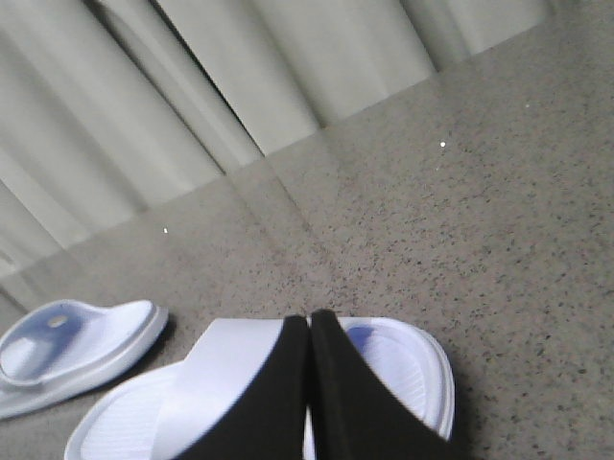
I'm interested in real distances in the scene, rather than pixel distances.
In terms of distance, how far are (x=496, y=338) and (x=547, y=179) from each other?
12.9 centimetres

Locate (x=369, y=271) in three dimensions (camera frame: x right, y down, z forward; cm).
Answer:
(4.1, 3.6, 32.4)

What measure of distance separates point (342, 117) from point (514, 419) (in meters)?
0.52

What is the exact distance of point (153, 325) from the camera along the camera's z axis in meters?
0.38

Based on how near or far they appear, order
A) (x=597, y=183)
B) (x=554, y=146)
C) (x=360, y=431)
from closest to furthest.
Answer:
1. (x=360, y=431)
2. (x=597, y=183)
3. (x=554, y=146)

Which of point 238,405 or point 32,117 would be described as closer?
point 238,405

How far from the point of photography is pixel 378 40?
586 mm

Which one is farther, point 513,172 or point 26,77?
point 26,77

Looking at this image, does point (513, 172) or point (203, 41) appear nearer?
point (513, 172)

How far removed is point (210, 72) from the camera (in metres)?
0.64

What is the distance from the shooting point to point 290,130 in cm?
66.8

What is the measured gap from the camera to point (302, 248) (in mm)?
399

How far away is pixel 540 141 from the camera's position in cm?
34.4

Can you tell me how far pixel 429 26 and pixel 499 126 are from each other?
24.2cm

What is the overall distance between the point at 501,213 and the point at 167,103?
0.53 meters

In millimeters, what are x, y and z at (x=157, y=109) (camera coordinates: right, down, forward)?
(-220, -159, 679)

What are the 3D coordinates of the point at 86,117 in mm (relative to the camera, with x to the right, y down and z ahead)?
(-336, -155, 712)

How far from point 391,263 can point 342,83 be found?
37.8cm

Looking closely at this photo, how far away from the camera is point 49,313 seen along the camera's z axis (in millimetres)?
439

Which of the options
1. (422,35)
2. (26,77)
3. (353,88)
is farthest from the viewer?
(26,77)

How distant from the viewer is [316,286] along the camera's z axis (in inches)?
13.47

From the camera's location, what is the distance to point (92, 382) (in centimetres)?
36.9

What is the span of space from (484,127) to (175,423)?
1.097 ft
